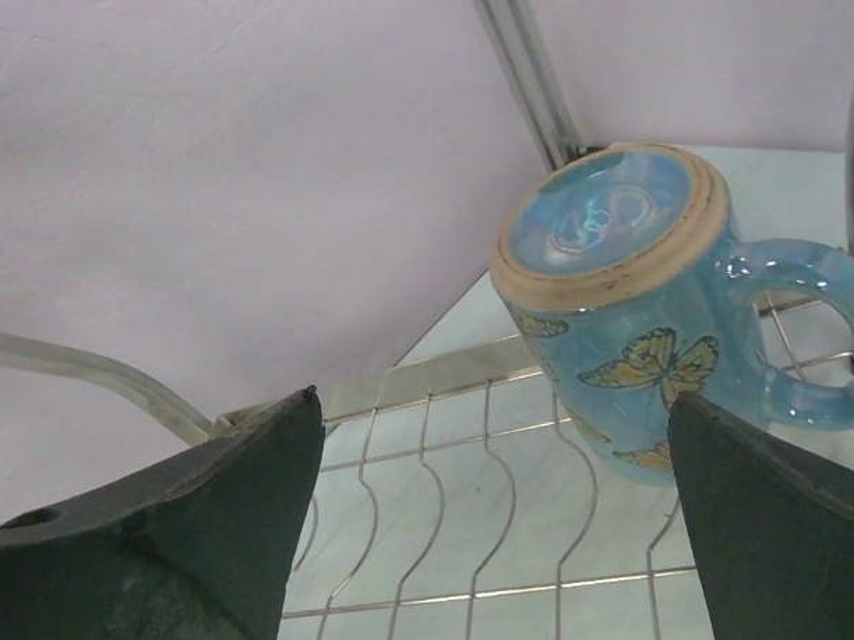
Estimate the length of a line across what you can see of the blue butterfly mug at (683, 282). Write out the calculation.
Real span ≈ 12.6 cm
Edges: (605, 150), (768, 426)
Span in the image = √((768 − 605)² + (426 − 150)²) = 321 px
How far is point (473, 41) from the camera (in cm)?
52.3
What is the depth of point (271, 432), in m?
0.12
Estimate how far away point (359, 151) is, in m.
0.48
